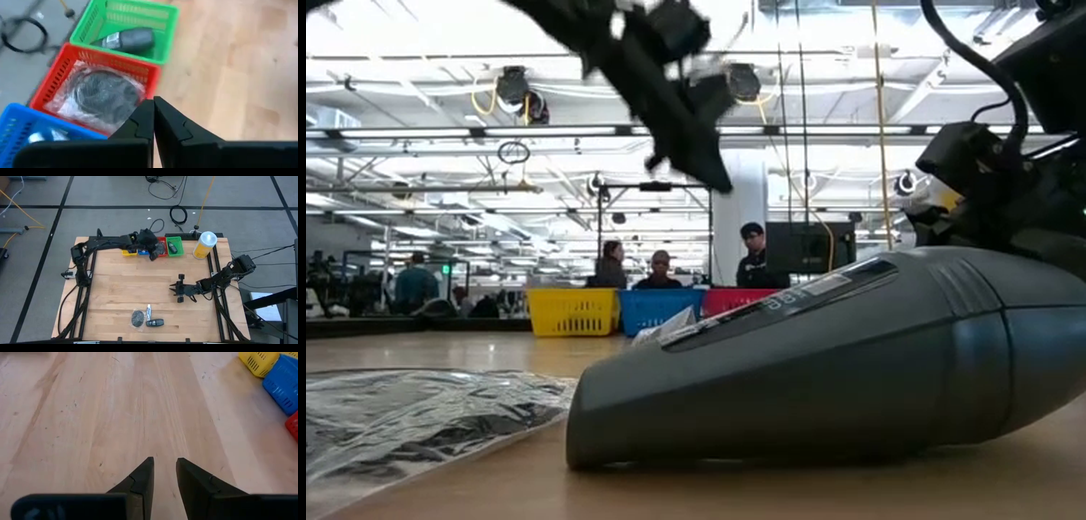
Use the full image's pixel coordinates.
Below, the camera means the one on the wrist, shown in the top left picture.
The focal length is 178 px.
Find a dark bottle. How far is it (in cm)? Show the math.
Position in the image: (128, 40)
Edge pixels: (98, 41), (153, 41)
Size in pixels = 153 - 98 = 55 px
Physical size ≈ 9.2 cm
Depth = focal length * physical size / size in pixels = 178 * 9.2 / 55 = 29.8 cm
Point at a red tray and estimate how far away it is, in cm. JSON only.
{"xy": [65, 69], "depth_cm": 27.1}
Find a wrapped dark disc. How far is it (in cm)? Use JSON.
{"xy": [102, 88], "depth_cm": 24.2}
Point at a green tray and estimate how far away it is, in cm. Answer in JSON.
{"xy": [122, 8], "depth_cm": 31.9}
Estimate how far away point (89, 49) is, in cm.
26.0
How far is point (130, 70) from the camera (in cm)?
26.8
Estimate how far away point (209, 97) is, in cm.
27.8
